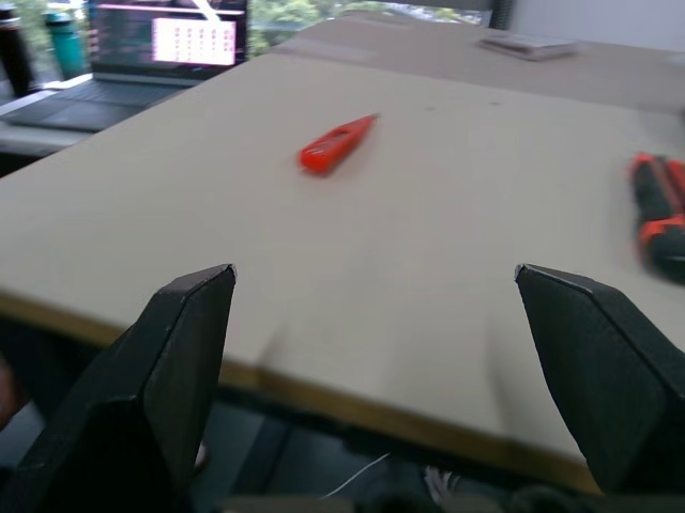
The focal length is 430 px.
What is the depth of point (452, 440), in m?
0.125
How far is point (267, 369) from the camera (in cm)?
13.3
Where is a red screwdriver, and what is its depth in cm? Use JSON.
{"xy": [337, 143], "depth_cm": 25.1}
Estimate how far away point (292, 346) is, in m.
0.139
